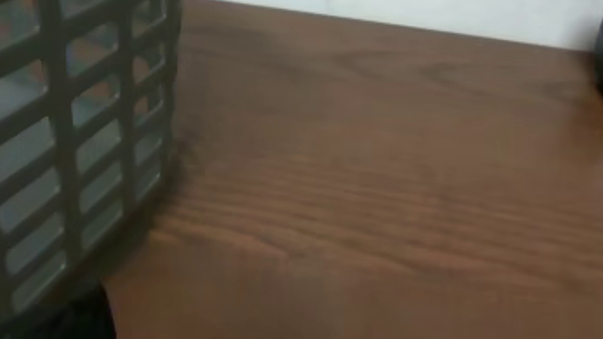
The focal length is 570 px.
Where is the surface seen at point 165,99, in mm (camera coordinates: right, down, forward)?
(-66, -35, 287)

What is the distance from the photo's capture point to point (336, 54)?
0.53 meters

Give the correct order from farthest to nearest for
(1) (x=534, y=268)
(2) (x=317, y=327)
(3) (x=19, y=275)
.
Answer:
(1) (x=534, y=268) > (2) (x=317, y=327) > (3) (x=19, y=275)

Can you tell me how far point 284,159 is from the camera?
15.77 inches

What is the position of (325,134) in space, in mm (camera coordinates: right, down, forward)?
(19, -27, 427)

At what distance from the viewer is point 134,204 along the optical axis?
29.1 centimetres

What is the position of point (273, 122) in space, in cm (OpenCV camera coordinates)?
(-2.0, -3.6, 43.5)

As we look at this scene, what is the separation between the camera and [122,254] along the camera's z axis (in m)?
0.32

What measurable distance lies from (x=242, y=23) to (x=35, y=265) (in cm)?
38.4

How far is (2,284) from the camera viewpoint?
0.727 ft

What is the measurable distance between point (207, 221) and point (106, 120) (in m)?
0.12

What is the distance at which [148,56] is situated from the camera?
27.2cm

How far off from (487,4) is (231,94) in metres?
0.30

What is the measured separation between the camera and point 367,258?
13.06 inches

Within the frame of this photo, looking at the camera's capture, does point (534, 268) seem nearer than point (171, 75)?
No

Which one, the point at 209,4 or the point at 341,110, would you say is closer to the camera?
the point at 341,110

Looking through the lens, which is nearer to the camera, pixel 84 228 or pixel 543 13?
pixel 84 228

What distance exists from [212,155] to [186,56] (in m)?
0.15

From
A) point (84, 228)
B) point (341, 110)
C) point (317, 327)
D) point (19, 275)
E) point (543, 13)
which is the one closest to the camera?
point (19, 275)

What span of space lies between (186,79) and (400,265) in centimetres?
25.1

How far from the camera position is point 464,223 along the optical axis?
357 millimetres

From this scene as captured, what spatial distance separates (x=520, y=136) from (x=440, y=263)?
0.17m

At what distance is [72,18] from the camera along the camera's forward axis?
196 mm
